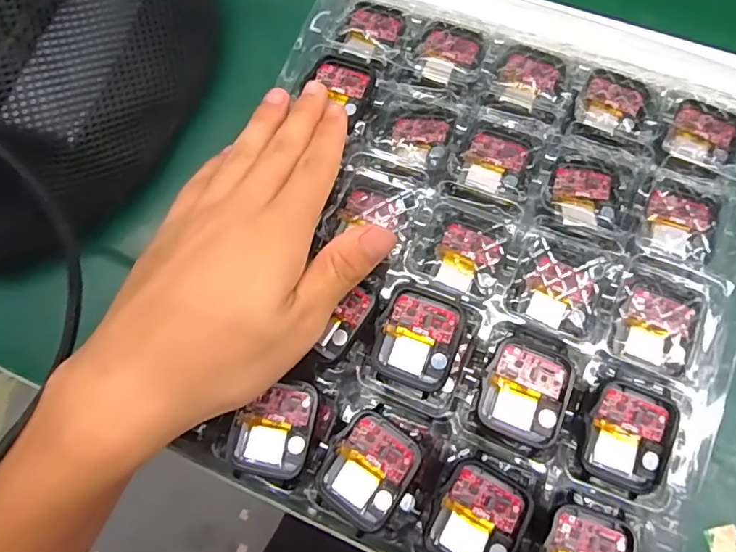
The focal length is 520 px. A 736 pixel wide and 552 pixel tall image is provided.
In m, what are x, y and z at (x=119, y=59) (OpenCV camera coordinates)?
(-0.136, -0.120, 0.287)

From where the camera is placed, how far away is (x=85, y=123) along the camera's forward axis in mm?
279

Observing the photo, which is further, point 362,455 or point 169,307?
point 362,455

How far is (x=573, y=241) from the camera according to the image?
25.8 cm

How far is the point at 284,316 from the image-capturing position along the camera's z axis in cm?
22.2

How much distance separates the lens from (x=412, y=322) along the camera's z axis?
24.8cm

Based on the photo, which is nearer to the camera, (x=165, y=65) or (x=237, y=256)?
(x=237, y=256)

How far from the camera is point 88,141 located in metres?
0.28

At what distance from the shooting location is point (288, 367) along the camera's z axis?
0.767ft

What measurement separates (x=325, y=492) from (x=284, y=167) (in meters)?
0.15

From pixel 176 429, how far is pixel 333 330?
3.05 inches

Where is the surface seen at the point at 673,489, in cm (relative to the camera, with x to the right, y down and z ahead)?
(13.8, 9.5, 23.9)

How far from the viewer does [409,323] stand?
248 mm

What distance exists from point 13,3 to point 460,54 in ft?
0.75

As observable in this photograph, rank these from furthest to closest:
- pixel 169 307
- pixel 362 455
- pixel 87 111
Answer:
pixel 87 111 → pixel 362 455 → pixel 169 307

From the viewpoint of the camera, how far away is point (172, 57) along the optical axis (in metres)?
0.31

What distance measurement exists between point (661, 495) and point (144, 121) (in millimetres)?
328

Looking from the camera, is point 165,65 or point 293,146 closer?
point 293,146

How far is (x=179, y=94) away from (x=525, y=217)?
0.22 meters

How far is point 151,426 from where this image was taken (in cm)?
20.6

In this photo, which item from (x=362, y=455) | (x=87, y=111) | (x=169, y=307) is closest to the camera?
(x=169, y=307)

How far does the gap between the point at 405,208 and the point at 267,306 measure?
0.301 ft

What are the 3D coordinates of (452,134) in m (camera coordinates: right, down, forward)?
(0.046, -0.078, 0.277)
